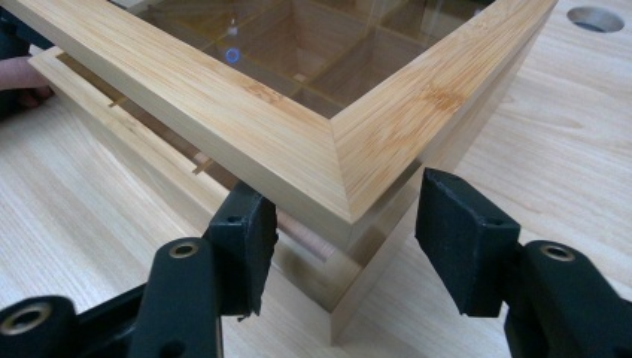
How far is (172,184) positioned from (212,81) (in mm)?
53

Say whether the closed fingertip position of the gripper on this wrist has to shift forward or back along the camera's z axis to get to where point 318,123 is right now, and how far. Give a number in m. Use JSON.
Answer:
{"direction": "back", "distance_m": 0.022}

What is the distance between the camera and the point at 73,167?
0.24 metres

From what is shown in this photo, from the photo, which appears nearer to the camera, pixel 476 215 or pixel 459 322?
pixel 476 215

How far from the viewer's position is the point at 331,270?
3.77 inches

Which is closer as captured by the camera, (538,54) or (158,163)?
(158,163)

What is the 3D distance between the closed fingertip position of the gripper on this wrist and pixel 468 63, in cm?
7.2

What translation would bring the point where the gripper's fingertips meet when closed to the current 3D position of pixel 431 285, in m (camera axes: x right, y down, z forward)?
(0.056, 0.053, 0.067)

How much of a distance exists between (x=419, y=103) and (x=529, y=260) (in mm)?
52

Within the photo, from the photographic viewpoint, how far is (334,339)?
0.496ft

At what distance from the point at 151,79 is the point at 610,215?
0.26m

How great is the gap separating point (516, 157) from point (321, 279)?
199 millimetres

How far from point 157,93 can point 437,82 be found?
0.09m

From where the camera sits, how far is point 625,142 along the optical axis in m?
0.23

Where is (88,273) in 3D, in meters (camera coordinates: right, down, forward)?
(-0.135, 0.057, 0.191)

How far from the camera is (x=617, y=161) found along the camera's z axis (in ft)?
0.73

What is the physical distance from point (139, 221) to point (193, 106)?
0.15 m

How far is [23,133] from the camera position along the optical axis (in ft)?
0.86

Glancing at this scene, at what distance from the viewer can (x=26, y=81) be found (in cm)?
24.0

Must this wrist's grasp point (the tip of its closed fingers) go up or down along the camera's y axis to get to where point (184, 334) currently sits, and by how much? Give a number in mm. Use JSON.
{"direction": "down", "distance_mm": 16}

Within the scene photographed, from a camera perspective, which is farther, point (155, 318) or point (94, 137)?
point (94, 137)

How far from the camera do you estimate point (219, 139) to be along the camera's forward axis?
8.6cm

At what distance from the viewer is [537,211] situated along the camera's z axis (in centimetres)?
20.4

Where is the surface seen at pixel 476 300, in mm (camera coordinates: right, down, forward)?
(38, 28, 75)

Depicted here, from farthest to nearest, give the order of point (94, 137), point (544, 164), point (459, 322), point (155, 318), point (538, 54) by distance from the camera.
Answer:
point (538, 54), point (94, 137), point (544, 164), point (459, 322), point (155, 318)

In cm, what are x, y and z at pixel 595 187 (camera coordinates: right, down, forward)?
(18.5, 0.6, 21.2)

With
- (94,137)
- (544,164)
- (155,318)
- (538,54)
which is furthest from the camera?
(538,54)
